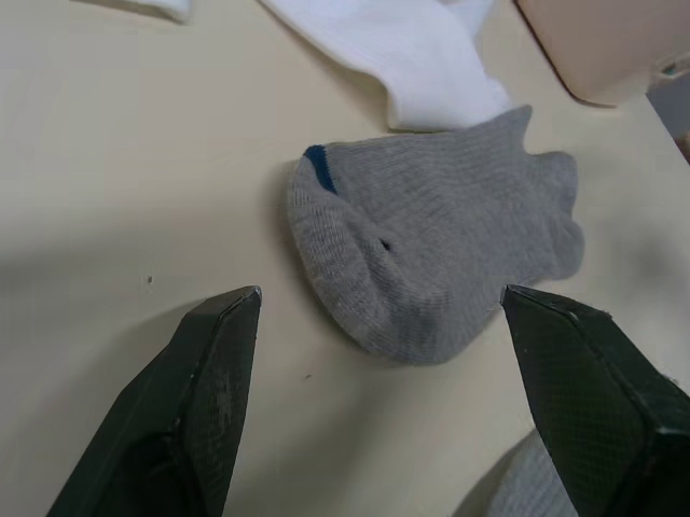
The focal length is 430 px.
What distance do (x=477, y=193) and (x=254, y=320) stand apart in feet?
0.369

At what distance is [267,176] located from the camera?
0.132m

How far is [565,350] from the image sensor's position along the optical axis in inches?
2.94

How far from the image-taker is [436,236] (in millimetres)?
145

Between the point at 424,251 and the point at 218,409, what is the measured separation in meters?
0.086

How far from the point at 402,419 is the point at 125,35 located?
0.455ft

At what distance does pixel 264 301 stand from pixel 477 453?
3.33 inches

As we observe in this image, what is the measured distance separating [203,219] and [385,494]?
0.290ft

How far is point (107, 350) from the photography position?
90 millimetres

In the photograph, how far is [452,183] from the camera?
0.539 feet

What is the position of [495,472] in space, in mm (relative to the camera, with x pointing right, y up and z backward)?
(49, -70, -137)

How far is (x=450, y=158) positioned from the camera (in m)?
0.170

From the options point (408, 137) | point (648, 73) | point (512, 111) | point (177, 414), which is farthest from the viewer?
point (648, 73)

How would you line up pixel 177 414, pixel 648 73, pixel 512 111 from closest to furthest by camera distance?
pixel 177 414 < pixel 512 111 < pixel 648 73

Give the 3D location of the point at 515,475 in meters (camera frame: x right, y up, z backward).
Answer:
(0.054, -0.069, -0.133)

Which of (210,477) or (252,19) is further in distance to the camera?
(252,19)

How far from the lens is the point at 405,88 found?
17.1cm

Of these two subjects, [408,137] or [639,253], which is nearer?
[408,137]

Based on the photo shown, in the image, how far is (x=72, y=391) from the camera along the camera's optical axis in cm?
8.3

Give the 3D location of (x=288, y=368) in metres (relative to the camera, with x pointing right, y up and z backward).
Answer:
(-0.014, -0.029, -0.110)

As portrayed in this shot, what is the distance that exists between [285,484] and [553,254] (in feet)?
0.535

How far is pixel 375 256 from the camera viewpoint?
0.116 m

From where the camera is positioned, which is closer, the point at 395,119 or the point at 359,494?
the point at 359,494
